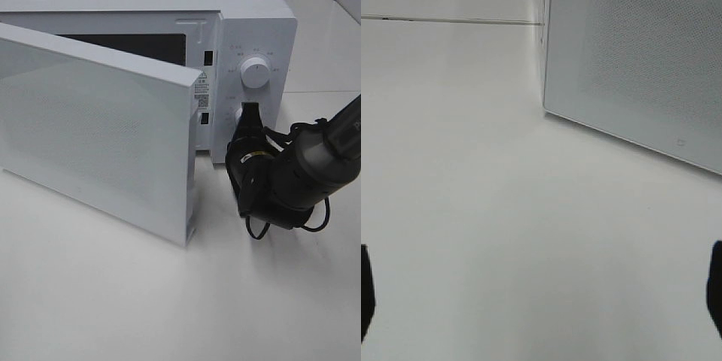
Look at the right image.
Question: Need depth of pixel [510, 188] from the camera. Measure in millimeters.
Answer: 458 millimeters

Question: Which is farther away in this picture, the open door at pixel [680, 64] or pixel [688, 142]?
Answer: pixel [688, 142]

Question: What is the depth value of pixel [613, 270] (millimeters)?
Answer: 397 millimeters

Question: At what distance from the camera does pixel [496, 253] appear (millimeters)?
Answer: 406 millimeters

Question: Camera distance of pixel [377, 184] (millimeters)?
Answer: 457 millimeters

Question: Give me the depth of pixel [492, 188]. Measure in millimeters.
Answer: 457 millimeters

